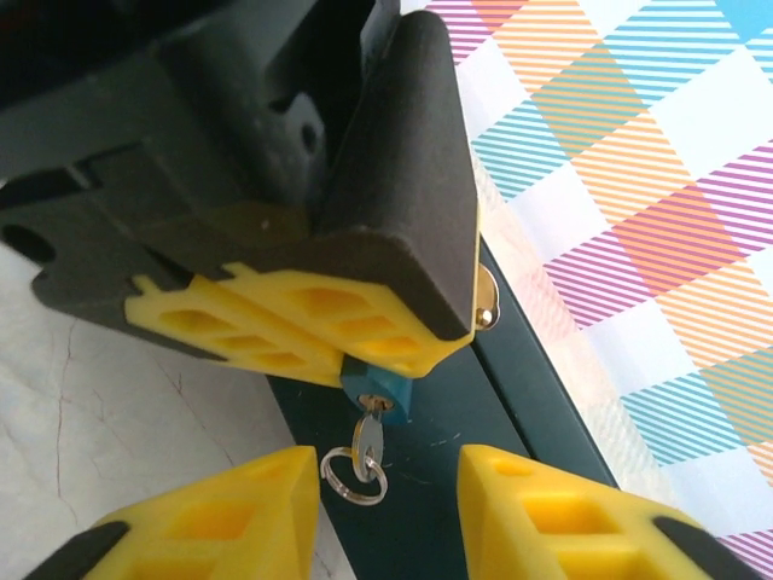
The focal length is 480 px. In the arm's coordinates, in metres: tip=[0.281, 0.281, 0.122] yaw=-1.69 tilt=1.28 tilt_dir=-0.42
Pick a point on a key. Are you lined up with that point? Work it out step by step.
Key: pixel (367, 436)
Going straight down, the gripper lands at: (155, 556)
Offset right in the picture: about 0.003 m
Offset up in the picture: about 0.011 m
Picture right, in the arm's axes = (cos(yaw), sin(yaw)) = (cos(-1.69), sin(-1.69)) = (-0.119, -0.993)
Picture up, in the arm's axes = (-sin(yaw), cos(yaw)) = (0.993, -0.119)
Move = offset right * picture right + offset up * picture up = 0.003 * (-0.119, -0.993) + 0.011 * (0.993, -0.119) = (0.011, -0.004) m
Target = tip + move = (0.281, 0.281) + (0.011, -0.004) = (0.292, 0.277) m
Distance to move = sqrt(0.011^2 + (-0.004)^2) = 0.012 m
Lined up (within 0.02 m)? 0.012 < 0.02, so yes
